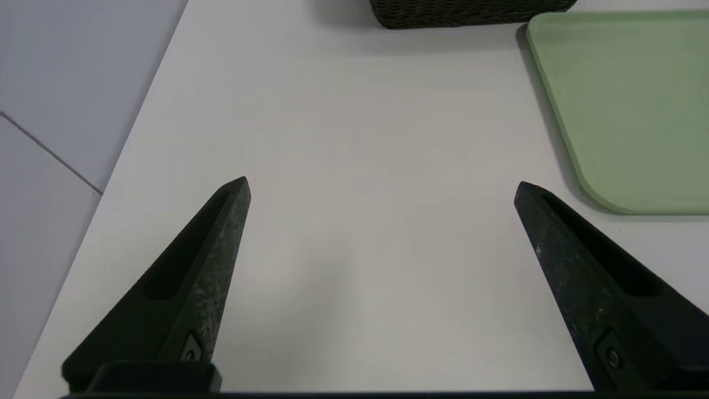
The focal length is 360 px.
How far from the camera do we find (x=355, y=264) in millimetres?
280

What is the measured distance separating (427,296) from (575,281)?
0.600 feet

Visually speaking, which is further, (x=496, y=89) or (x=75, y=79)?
(x=496, y=89)

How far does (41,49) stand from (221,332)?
0.827 ft

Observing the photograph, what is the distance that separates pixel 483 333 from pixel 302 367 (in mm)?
129

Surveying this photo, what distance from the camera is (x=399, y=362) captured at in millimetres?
243

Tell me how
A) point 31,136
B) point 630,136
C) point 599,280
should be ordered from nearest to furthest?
point 599,280, point 31,136, point 630,136

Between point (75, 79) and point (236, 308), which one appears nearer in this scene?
point (236, 308)

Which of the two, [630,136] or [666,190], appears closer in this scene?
[666,190]

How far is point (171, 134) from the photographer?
357mm

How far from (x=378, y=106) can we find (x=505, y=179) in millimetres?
143

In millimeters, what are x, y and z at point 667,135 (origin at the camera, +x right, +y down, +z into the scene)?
(296, -63, 334)

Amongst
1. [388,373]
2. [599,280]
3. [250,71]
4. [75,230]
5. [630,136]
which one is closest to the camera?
[599,280]

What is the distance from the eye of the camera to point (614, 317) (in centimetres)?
7.5

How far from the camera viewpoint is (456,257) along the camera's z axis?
280mm

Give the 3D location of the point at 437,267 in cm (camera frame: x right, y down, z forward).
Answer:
(6.5, 5.1, 27.6)

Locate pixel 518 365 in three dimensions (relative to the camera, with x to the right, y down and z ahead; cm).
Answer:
(11.1, 11.0, 23.9)

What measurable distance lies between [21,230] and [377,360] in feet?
0.872

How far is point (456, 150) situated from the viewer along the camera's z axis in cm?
33.4

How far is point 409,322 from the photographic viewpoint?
25.6 cm

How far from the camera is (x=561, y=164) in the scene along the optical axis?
32.3 cm

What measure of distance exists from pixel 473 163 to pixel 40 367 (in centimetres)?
37.1

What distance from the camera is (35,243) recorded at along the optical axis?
26.0 centimetres
